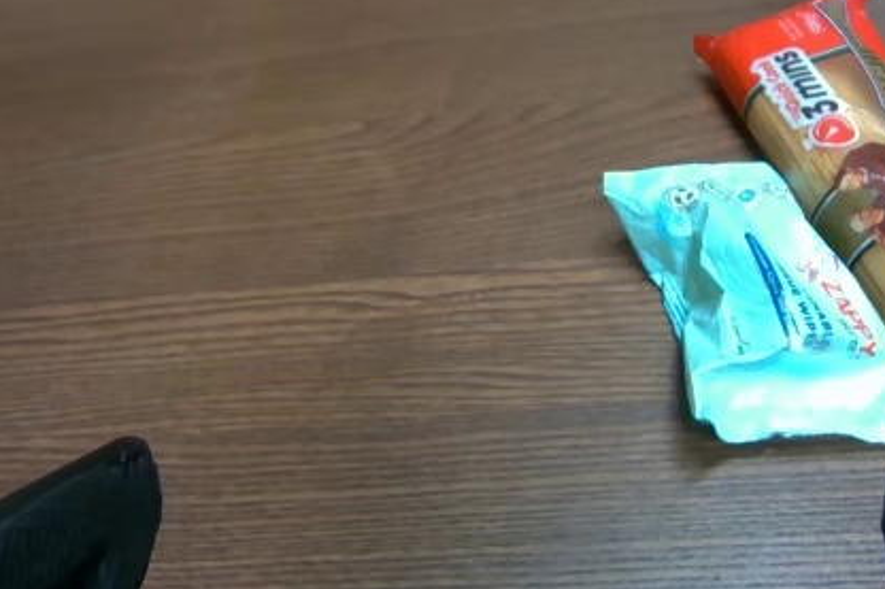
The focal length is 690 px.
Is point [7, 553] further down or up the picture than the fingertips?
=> down
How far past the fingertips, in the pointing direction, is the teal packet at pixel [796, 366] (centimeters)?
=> 12.0
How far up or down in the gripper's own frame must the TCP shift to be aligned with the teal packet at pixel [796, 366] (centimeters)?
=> 7.1 down
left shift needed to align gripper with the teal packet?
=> no
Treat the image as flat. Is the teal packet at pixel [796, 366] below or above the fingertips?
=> above
